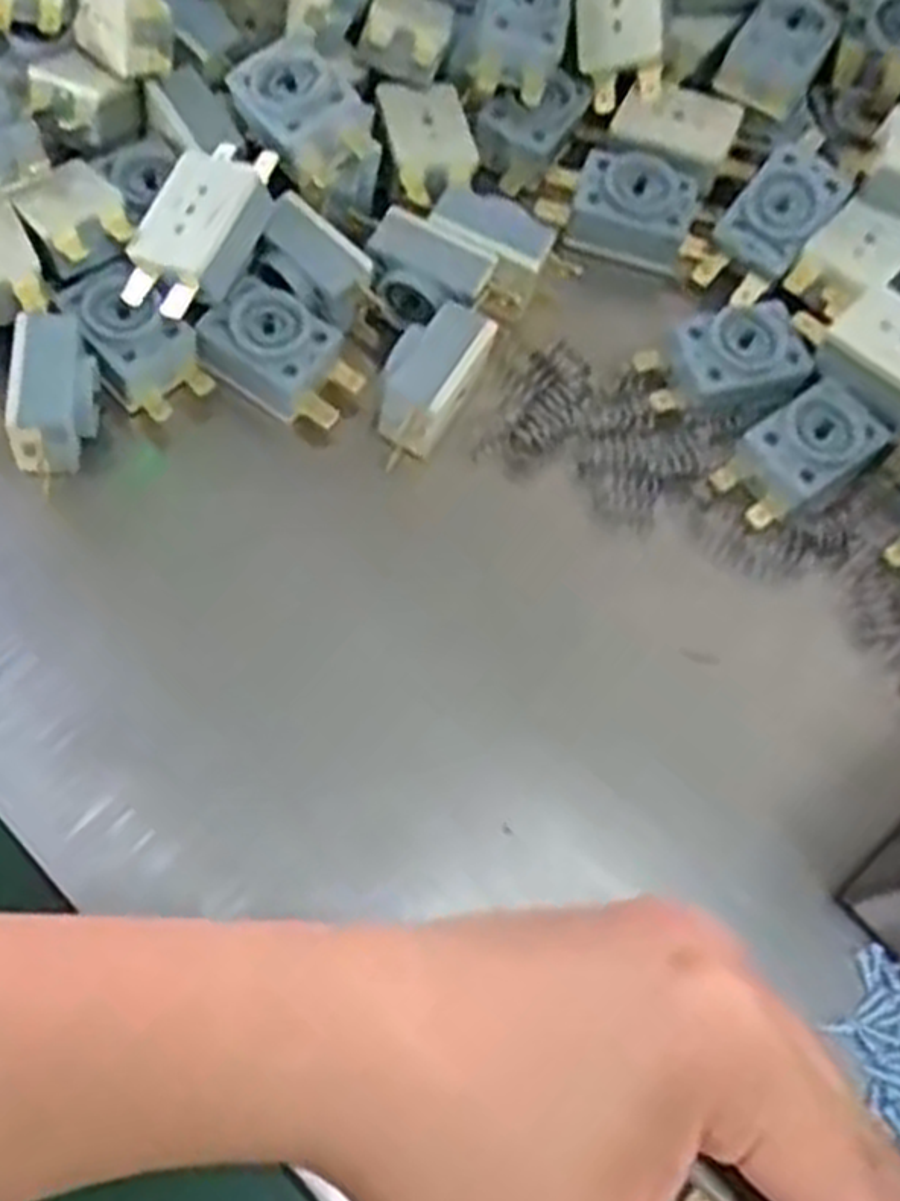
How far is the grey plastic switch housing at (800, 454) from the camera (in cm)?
35.0
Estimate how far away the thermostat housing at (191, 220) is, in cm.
34.4
